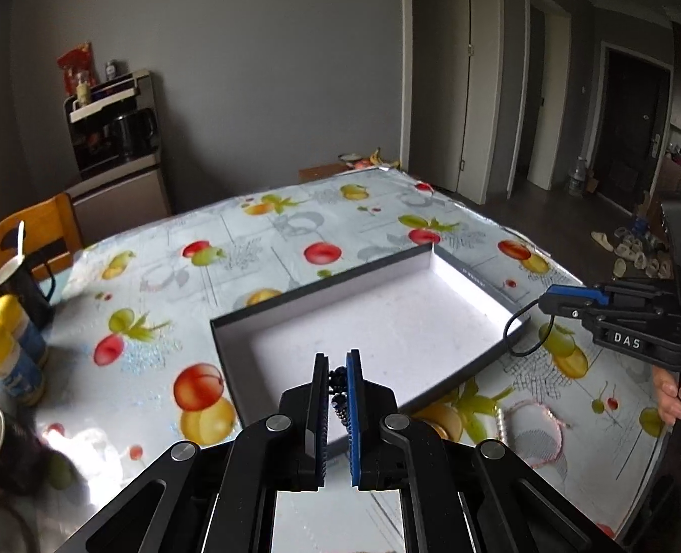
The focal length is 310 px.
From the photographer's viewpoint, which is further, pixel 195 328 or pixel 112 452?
pixel 195 328

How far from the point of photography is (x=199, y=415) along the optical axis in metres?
0.25

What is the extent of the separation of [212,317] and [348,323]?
169mm

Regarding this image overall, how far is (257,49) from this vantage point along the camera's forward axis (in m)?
1.08

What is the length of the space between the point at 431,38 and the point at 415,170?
1.07 metres

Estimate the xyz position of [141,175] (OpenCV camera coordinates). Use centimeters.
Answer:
(-68.2, -35.5, 86.8)

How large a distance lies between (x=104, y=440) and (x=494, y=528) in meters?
0.34

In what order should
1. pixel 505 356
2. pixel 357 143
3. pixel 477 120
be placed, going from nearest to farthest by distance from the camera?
pixel 505 356
pixel 357 143
pixel 477 120

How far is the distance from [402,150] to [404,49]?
62.8 centimetres

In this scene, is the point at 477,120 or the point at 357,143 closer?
the point at 357,143

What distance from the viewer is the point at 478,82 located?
6.059ft

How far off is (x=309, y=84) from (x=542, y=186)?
9.039 feet

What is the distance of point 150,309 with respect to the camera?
0.37 metres

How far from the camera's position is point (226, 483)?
4.9 centimetres

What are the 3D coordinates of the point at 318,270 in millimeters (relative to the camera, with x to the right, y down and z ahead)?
(-30, -8, 427)

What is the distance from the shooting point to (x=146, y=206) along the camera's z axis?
0.93 metres

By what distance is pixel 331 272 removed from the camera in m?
0.42

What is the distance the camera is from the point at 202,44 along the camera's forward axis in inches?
37.44

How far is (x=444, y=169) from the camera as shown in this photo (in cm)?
237.6

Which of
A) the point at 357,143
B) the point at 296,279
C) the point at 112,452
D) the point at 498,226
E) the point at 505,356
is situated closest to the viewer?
the point at 112,452

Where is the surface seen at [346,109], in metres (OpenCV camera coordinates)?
(0.029, -0.871, 1.445)

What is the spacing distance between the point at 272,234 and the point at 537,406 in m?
0.45

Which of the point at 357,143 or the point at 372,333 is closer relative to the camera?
the point at 372,333
